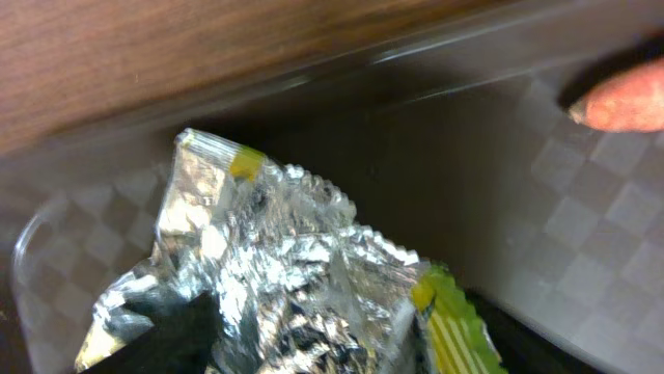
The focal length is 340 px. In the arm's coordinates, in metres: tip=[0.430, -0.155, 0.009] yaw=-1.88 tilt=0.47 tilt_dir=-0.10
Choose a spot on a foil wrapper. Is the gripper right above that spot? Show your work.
Foil wrapper: pixel (264, 244)
Where the gripper would land: (331, 307)
Offset right in the image ≈ -0.013 m
Offset up in the image ≈ 0.021 m
Image right, in the arm's axes = (cos(yaw), sin(yaw)) = (cos(-1.88), sin(-1.88)) = (-0.304, -0.953)
Image up, in the arm's axes = (-sin(yaw), cos(yaw)) = (0.953, -0.304)
Move = offset right · image right + offset up · image up = -0.013 · (-0.304, -0.953) + 0.021 · (0.953, -0.304) = (0.024, 0.006) m
Target = tip + move = (0.430, -0.155) + (0.024, 0.006) = (0.454, -0.149) m
Length of the move = √(0.024² + 0.006²) = 0.025 m
Lined up (within 0.02 m)? 0.025 ≥ 0.02, so no
